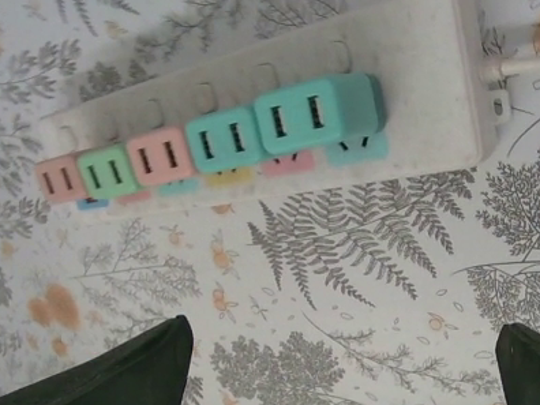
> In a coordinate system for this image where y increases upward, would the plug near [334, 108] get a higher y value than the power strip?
no
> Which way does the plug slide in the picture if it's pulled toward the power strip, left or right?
right
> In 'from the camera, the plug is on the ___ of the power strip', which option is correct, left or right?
left
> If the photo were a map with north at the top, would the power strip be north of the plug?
yes
